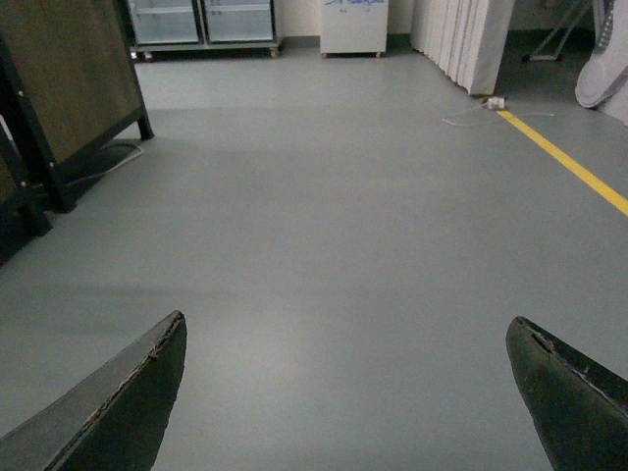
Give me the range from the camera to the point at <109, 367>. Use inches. The camera is 3 inches from the point at <109, 367>.
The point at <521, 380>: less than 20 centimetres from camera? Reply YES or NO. YES
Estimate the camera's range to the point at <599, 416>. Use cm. The camera is 7 centimetres from the point at <599, 416>.
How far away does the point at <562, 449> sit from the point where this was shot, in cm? It's 8 centimetres away.
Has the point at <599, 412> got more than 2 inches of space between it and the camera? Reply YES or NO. YES
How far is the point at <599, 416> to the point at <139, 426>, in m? Best guess: 0.09 metres.
